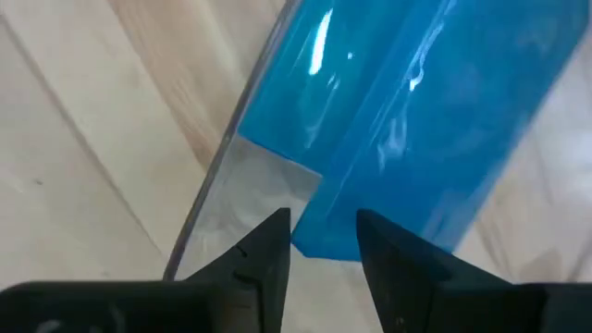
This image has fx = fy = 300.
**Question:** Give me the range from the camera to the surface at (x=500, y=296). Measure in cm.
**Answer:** ~4.3 centimeters

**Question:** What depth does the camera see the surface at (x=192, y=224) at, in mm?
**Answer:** ~173 millimeters

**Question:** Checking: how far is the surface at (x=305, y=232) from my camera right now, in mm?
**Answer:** ~116 millimeters

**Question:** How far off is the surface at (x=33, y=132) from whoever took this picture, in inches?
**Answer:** ~5.8 inches

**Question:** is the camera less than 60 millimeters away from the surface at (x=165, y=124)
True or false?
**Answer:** false

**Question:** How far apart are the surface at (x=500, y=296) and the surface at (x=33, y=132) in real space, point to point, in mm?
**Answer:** ~193 millimeters

